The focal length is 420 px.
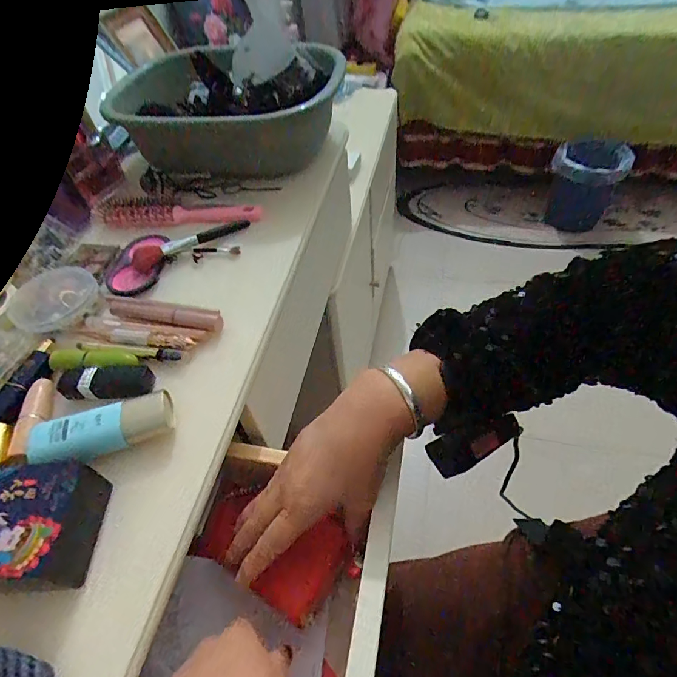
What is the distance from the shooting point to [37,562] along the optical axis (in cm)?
24.0

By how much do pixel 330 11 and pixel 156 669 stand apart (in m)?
1.450

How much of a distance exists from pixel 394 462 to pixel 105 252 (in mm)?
386

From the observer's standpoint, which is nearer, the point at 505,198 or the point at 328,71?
the point at 328,71

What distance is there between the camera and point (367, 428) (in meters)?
0.299

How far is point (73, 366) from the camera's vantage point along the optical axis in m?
0.365

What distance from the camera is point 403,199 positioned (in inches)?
64.45

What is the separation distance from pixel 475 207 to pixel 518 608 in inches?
62.36

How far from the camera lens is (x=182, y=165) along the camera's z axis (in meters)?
0.519

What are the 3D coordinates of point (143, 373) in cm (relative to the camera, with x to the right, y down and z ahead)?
(-16.7, 3.0, 35.8)

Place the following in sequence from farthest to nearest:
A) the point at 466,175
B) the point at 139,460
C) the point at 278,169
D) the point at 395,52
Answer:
1. the point at 466,175
2. the point at 395,52
3. the point at 278,169
4. the point at 139,460

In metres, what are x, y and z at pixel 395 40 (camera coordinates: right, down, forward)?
(0.163, -0.858, 1.206)

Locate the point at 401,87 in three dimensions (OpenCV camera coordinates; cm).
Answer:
(22.7, -90.0, 150.4)

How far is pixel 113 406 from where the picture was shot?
1.062 feet

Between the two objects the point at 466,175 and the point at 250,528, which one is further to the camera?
the point at 466,175

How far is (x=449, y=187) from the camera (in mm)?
1652

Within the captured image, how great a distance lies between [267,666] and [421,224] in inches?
65.81

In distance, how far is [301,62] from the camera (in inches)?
22.06

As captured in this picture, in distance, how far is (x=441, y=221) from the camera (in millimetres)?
1716

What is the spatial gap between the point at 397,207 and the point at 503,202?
472 millimetres

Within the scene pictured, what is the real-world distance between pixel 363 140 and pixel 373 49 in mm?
475

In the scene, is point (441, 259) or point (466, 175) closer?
point (441, 259)

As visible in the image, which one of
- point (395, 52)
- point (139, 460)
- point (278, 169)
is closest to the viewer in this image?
point (139, 460)
